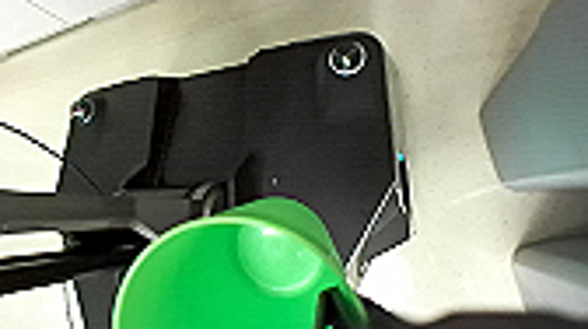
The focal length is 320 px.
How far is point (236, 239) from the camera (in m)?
0.186
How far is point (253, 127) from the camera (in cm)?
50.2
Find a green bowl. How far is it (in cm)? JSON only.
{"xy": [236, 271], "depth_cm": 18.4}
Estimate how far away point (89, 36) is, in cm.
109.8
